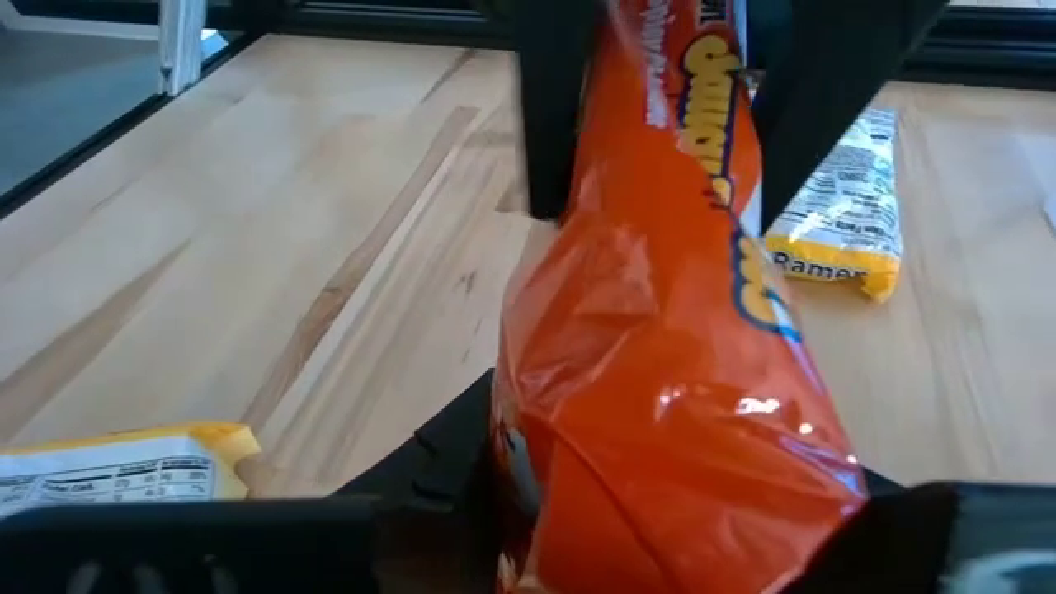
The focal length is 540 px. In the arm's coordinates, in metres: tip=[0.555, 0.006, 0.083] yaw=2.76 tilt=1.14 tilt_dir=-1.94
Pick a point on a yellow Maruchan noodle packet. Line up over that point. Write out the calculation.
Yellow Maruchan noodle packet: at (834, 238)
Going straight down, the gripper lands at: (590, 389)
Error right in the image ≈ 0.111 m
Error up in the image ≈ 0.110 m
Image right, in the arm's axes = (cos(yaw), sin(yaw)) = (cos(2.76), sin(2.76)) = (-0.928, 0.372)
Image up, in the arm's axes = (-sin(yaw), cos(yaw)) = (-0.372, -0.928)
Move = error right · image right + error up · image up = 0.111 · (-0.928, 0.372) + 0.110 · (-0.372, -0.928) = (-0.144, -0.061) m
Goal = tip + move = (0.555, 0.006) + (-0.144, -0.061) = (0.411, -0.055) m
Length of the move = √((-0.144)² + (-0.061)²) = 0.156 m
Lined up before the move (within 0.02 m)? 0.156 ≥ 0.02, so no
